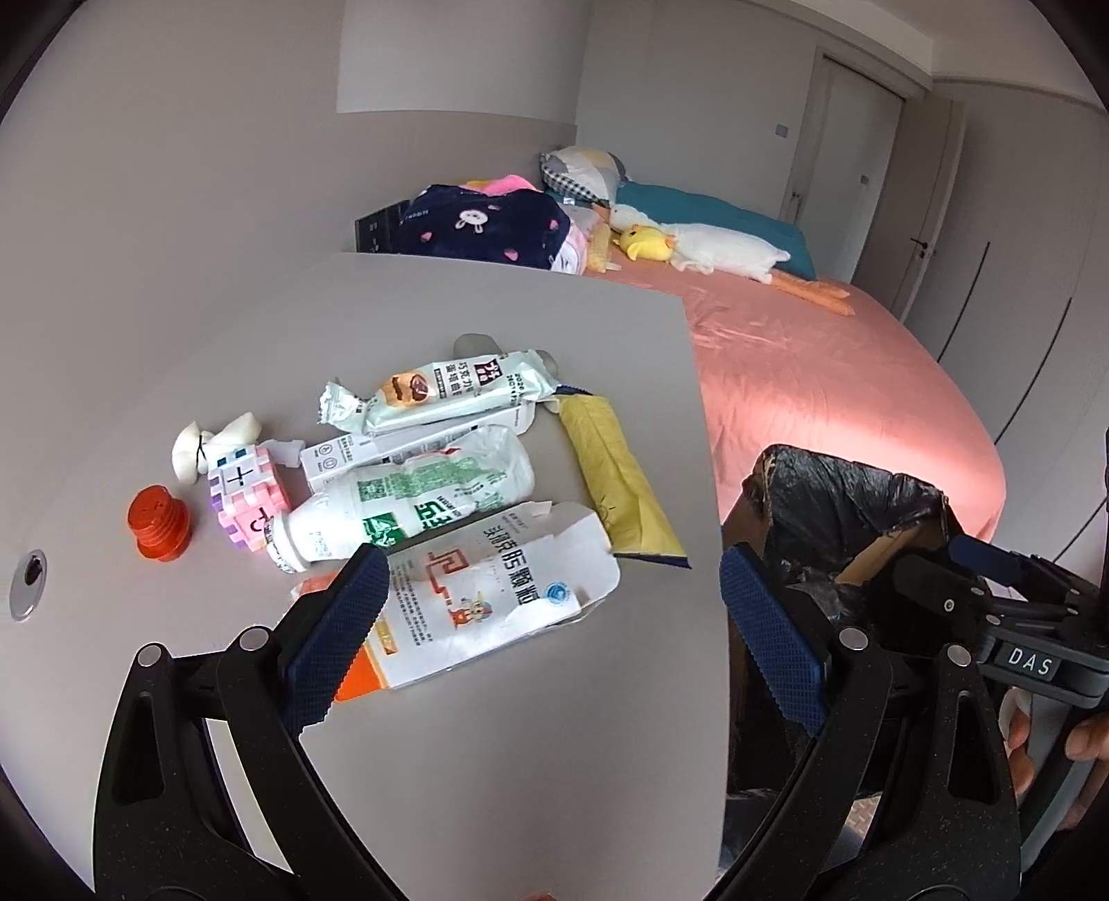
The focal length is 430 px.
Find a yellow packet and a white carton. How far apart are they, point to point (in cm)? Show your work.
Yellow packet: at (617, 478), depth ≈ 23.3 cm
White carton: at (388, 446), depth ≈ 22.4 cm
Offset across the image ≈ 12.7 cm
Depth offset = 23.3 − 22.4 = 0.9 cm
Distance = √(offset across the image² + depth offset²) = √(12.7² + 0.9²) = 12.7 cm
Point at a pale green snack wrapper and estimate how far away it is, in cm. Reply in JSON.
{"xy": [444, 389], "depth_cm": 24.4}
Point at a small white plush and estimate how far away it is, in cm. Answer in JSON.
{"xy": [207, 443], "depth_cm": 20.5}
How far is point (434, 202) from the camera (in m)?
0.624
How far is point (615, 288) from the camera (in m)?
0.493
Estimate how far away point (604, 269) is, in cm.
132.4
